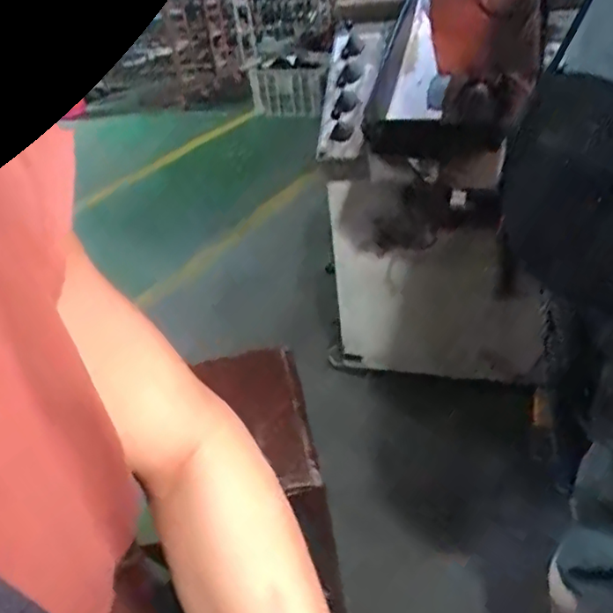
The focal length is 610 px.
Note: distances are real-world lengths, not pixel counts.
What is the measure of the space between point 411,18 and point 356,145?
0.864 ft

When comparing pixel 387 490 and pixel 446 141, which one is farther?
pixel 387 490

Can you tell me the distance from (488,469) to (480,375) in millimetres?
222

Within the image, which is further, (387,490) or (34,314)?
(387,490)

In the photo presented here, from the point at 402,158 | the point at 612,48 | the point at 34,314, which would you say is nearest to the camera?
the point at 34,314

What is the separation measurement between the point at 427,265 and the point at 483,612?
0.791 m

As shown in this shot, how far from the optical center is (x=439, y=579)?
145.3cm

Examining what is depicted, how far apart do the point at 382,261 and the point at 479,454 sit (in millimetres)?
492

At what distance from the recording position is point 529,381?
118.5cm

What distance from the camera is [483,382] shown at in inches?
51.97

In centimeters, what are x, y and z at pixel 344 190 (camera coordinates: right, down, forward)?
(8.8, -26.6, 139.4)

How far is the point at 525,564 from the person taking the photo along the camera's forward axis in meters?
1.312

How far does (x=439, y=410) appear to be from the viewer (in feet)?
4.807

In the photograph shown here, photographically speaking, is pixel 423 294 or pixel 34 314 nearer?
pixel 34 314

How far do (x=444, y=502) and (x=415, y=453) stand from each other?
0.459 ft

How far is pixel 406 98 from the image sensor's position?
1.195m

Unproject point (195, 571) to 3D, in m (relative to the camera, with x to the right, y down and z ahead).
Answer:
(-0.063, 0.150, 0.344)

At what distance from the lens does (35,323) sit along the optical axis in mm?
258

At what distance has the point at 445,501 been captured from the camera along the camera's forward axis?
4.805 feet

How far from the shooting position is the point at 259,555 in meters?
0.329

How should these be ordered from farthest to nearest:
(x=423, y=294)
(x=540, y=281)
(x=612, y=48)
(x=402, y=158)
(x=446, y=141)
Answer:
(x=423, y=294) → (x=402, y=158) → (x=446, y=141) → (x=540, y=281) → (x=612, y=48)

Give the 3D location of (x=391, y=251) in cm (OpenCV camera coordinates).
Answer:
(19.1, -12.4, 136.4)

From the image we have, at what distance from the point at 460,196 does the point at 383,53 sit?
36.7cm
